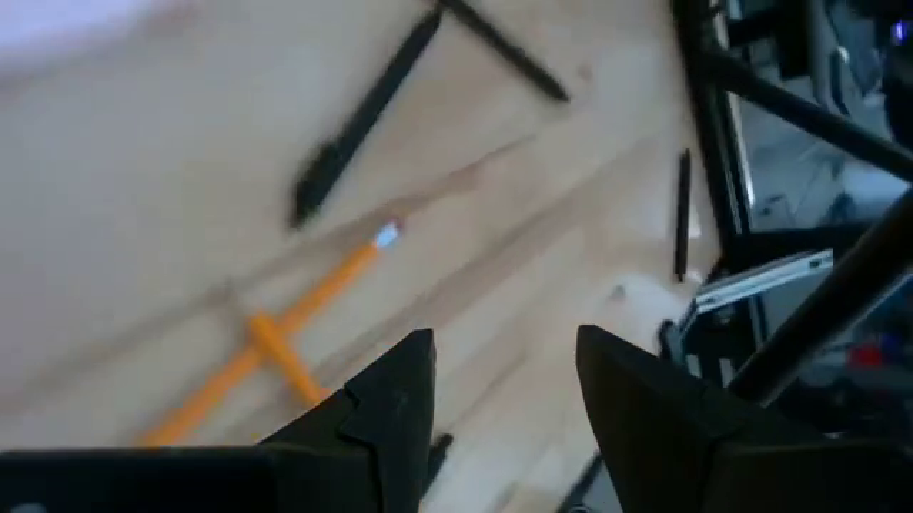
To center on the orange pencil at pixel (189, 415), the arm must translate left.
Ignoring sideways offset, the orange pencil at pixel (189, 415) is ahead of the fingertips along the approach axis by 3 centimeters.
